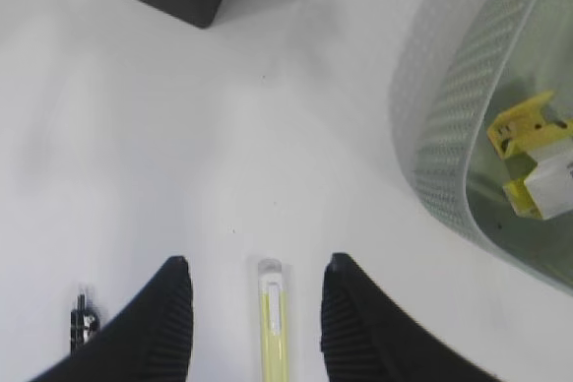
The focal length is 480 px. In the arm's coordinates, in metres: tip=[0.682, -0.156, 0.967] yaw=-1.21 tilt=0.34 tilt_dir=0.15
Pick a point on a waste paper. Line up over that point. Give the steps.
Waste paper: pixel (534, 156)
Going straight down, the gripper lands at: (228, 182)
Gap right in the image ≈ 0.183 m
Gap up in the image ≈ 0.015 m
Image right, in the arm's axes = (cos(yaw), sin(yaw)) = (cos(-1.21), sin(-1.21)) = (0.353, -0.936)
Image up, in the arm's axes = (-sin(yaw), cos(yaw)) = (0.936, 0.353)
Move = gap right × image right + gap up × image up = 0.183 × (0.353, -0.936) + 0.015 × (0.936, 0.353) = (0.079, -0.166) m
Goal = tip + move = (0.682, -0.156) + (0.079, -0.166) = (0.761, -0.322) m
Distance to move = √(0.079² + (-0.166)²) = 0.184 m
Lined up before moving (within 0.02 m)? 0.184 ≥ 0.02, so no
